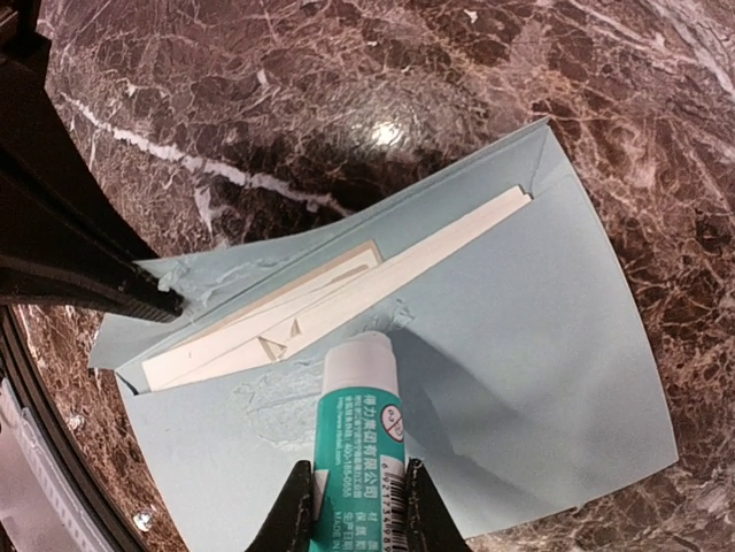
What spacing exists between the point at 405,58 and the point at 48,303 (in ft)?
0.447

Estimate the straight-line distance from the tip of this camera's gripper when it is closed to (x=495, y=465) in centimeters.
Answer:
4.5

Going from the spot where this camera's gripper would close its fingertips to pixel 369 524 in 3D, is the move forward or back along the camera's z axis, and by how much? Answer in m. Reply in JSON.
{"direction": "back", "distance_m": 0.028}

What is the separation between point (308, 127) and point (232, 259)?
5.9 cm

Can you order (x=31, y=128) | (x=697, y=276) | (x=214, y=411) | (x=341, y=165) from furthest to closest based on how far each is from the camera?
1. (x=214, y=411)
2. (x=341, y=165)
3. (x=697, y=276)
4. (x=31, y=128)

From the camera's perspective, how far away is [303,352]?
13.1 centimetres

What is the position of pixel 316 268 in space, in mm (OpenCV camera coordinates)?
(-13, -3, 128)

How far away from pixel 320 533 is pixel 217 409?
9.9 cm

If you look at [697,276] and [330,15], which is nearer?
[697,276]

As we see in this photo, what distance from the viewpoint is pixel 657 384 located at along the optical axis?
0.088 meters

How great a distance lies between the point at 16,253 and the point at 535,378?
0.134 m

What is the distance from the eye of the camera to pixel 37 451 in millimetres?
237

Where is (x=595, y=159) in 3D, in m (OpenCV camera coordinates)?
(0.068, -0.033, 0.095)

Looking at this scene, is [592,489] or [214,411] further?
[214,411]

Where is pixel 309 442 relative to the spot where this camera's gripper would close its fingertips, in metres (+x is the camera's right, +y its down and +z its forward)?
(-0.017, 0.007, 0.038)

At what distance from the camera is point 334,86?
0.126 metres

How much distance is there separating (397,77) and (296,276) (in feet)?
0.244

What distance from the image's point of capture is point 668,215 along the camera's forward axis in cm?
8.7

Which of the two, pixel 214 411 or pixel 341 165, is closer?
pixel 341 165

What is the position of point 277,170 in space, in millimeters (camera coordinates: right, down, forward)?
(-28, -38, 135)

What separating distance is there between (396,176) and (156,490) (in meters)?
0.196

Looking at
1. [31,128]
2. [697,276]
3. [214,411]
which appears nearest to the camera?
[31,128]

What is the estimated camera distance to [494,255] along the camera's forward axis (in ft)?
0.350

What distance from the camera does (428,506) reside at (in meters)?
0.069

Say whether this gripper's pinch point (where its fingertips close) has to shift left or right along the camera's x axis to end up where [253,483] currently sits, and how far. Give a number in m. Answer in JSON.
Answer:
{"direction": "left", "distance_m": 0.043}

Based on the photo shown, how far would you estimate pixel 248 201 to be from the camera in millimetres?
140

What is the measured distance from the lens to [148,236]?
0.164 metres
